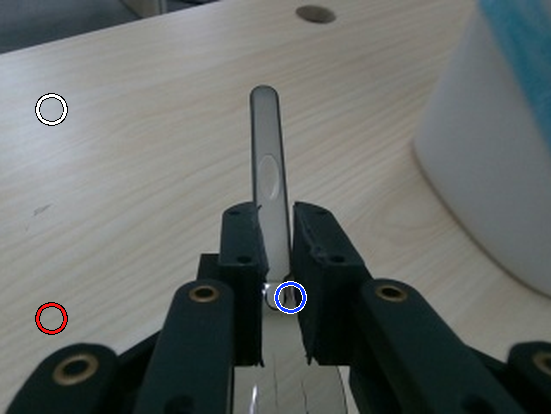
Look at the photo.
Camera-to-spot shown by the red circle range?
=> Its depth is about 18.5 centimetres.
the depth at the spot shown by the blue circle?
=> Looks like 9.1 centimetres.
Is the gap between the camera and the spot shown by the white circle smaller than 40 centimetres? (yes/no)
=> Yes.
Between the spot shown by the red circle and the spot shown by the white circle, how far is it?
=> Estimated: 17.4 centimetres.
